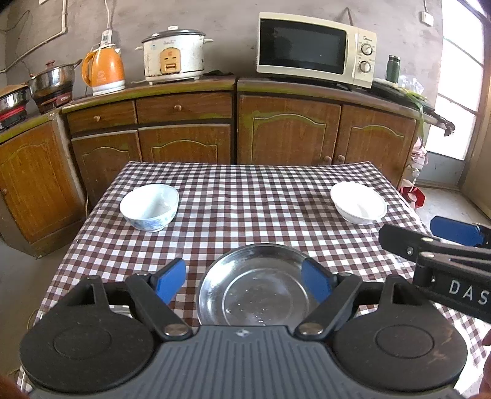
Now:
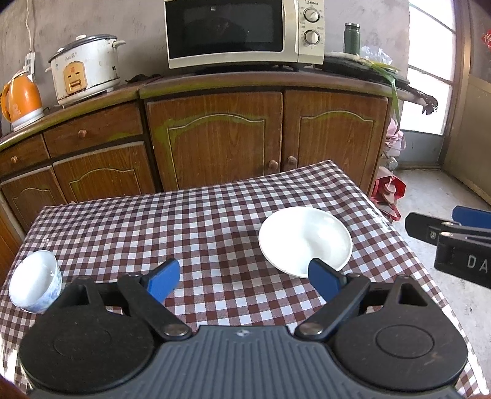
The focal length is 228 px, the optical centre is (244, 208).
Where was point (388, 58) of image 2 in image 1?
[420, 86]
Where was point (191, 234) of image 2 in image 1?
[278, 191]
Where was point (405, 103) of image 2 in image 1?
[431, 126]
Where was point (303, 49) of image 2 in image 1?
[358, 75]
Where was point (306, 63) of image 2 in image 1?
[358, 86]
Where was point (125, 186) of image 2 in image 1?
[204, 158]
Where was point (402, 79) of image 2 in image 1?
[428, 106]
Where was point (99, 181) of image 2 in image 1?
[182, 150]
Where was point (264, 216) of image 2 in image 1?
[327, 188]
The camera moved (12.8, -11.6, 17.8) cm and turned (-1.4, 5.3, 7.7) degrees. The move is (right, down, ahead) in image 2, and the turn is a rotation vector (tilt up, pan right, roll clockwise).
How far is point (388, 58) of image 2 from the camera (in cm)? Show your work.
Match in image 1: (420, 86)
Lens distortion: too large to triangulate
Depth by eye ≈ 77.2 cm
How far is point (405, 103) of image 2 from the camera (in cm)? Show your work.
Match in image 1: (431, 126)
Lens distortion: too large to triangulate
Depth by eye ≈ 124.5 cm
